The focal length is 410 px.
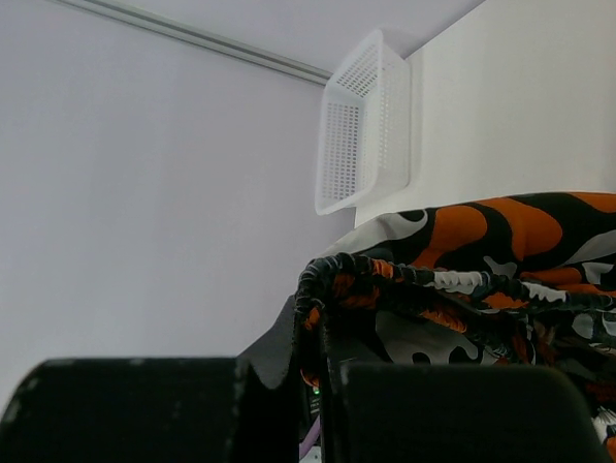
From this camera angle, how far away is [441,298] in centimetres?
15.3

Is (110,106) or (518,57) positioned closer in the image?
(518,57)

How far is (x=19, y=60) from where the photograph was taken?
76.9cm

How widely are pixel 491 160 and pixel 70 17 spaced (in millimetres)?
824

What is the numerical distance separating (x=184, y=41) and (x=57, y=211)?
17.18 inches

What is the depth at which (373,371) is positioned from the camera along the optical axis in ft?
0.125

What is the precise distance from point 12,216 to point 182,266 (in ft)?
1.027

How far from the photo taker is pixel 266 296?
93.8 cm

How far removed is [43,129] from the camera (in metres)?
0.780

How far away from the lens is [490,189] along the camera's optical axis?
628 mm

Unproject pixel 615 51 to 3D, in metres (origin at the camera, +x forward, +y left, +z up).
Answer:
(0.487, -0.369, 0.216)

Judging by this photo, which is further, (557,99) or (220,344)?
(220,344)

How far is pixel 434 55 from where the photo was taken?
78.9 cm

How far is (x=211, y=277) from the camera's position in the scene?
890 millimetres

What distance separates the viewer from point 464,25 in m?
0.727

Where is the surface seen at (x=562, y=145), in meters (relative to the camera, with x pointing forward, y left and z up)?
(0.529, -0.336, 0.113)

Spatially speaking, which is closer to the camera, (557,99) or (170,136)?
(557,99)

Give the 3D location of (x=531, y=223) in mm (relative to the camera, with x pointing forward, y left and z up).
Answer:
(161, -90, 3)

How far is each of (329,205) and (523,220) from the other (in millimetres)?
789

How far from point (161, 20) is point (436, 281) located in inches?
35.24

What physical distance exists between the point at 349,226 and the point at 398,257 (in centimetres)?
87.0
